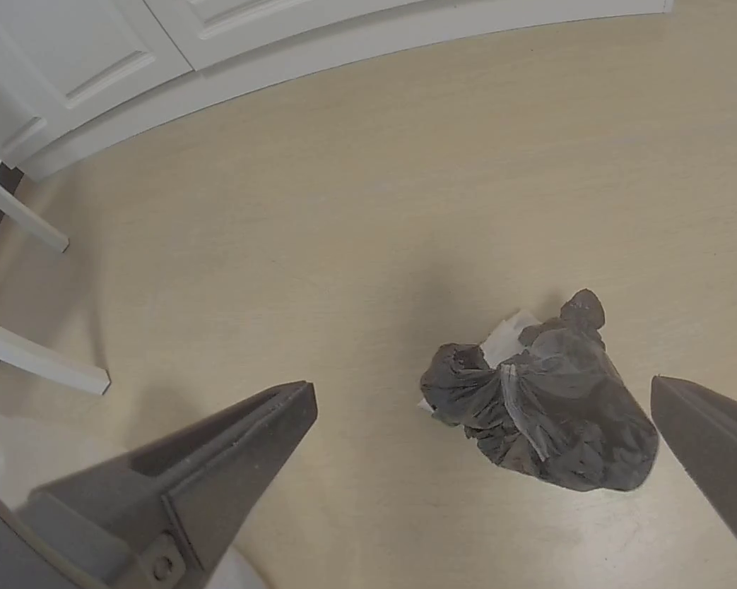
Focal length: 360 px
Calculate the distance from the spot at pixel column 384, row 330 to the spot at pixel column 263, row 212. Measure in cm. I'd say 23.2 cm.
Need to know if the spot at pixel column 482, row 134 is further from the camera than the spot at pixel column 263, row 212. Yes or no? No.
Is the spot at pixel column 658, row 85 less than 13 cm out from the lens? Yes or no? No.
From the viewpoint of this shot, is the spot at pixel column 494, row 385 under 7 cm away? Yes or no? No.
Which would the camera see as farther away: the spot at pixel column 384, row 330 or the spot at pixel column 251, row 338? It's the spot at pixel column 251, row 338.
